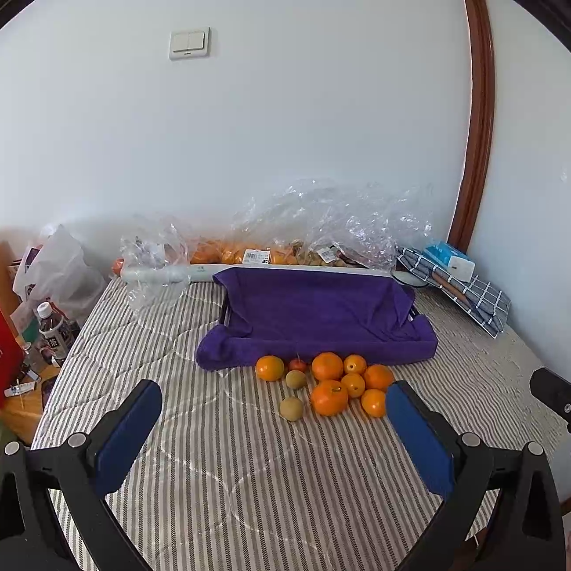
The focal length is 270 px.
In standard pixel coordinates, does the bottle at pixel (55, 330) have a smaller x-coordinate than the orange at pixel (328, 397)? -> yes
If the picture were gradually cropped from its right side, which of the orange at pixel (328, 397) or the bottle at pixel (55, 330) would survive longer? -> the bottle
